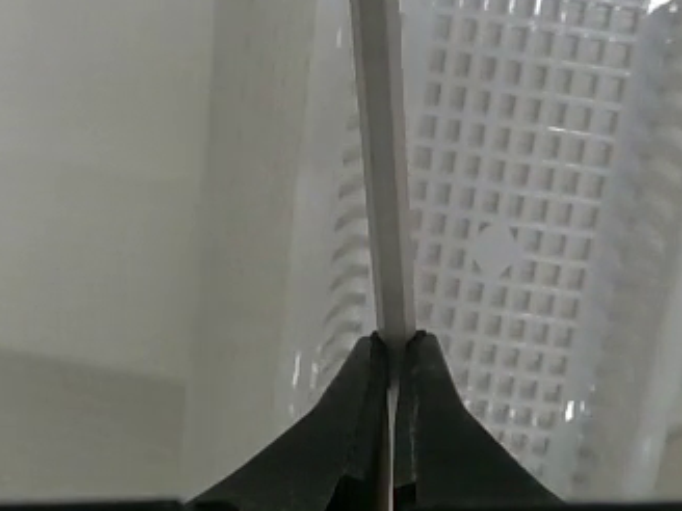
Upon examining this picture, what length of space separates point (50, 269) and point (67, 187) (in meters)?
0.029

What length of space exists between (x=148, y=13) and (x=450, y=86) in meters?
0.093

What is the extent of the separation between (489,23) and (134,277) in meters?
0.139

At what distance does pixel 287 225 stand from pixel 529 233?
0.074 meters

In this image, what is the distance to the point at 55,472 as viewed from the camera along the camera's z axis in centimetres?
30.5

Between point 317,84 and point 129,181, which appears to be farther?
point 129,181

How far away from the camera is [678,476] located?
0.237m

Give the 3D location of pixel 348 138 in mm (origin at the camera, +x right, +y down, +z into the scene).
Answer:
(3, -34, 239)

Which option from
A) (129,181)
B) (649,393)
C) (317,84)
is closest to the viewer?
(649,393)

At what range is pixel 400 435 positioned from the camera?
0.321ft

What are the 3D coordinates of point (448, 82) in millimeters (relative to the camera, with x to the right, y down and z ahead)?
(31, -50, 236)

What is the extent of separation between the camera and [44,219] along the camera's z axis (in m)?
0.277

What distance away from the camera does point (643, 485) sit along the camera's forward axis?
8.47 inches

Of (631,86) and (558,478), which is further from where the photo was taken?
(558,478)

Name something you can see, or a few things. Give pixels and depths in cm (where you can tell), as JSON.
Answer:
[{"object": "thin stick", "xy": [366, 57]}, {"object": "narrow basket", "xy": [593, 98], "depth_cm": 22.8}]

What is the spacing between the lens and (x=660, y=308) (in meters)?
0.216

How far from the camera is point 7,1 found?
25.9 centimetres

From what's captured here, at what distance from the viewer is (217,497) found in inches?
3.16
